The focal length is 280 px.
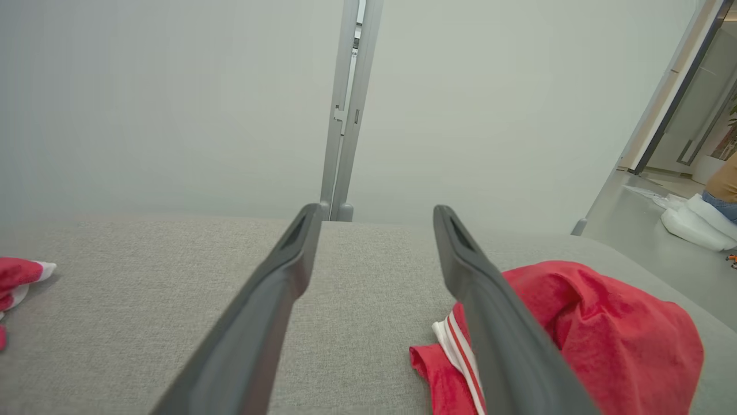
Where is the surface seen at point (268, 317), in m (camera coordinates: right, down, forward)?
(-0.023, 0.028, 0.064)

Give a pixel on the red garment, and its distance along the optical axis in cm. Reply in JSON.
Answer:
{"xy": [604, 334], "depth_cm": 18.1}

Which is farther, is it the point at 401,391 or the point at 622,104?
the point at 622,104

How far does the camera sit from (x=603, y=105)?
0.859m

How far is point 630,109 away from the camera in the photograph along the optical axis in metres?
0.891

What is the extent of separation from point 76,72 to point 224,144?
30.1 centimetres

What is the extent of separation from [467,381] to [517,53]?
2.566ft

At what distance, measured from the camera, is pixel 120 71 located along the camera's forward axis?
54.4 centimetres

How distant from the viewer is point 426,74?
27.25 inches

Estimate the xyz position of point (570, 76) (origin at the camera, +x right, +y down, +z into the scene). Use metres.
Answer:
(0.579, -0.347, 0.786)

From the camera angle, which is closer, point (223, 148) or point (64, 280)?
point (64, 280)

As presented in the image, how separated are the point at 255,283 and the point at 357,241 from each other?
0.352 m

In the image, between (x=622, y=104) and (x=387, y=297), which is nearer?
(x=387, y=297)

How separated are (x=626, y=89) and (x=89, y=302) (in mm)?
1312

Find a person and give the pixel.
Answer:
[726,185]

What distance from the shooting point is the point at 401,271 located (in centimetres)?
37.0

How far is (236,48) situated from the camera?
0.577 m

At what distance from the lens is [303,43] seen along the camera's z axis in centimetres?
60.3

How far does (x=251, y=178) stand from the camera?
2.333 ft
